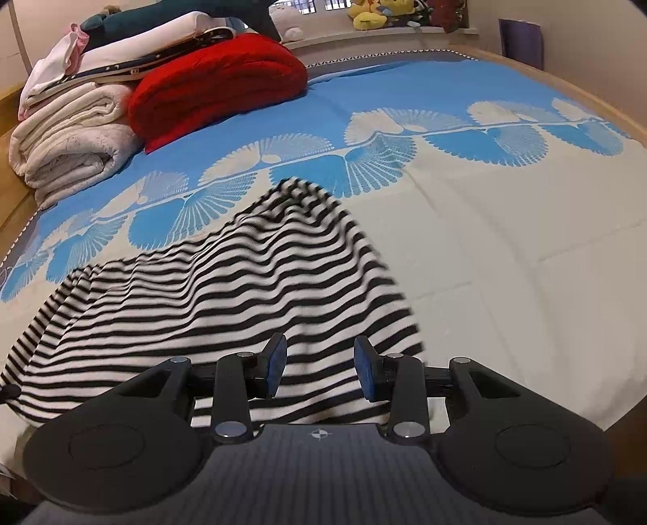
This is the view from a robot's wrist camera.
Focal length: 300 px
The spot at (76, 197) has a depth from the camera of 76.7 cm.
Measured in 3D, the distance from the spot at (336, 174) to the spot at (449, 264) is 24.1 cm.
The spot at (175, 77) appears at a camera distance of 65.4 cm.
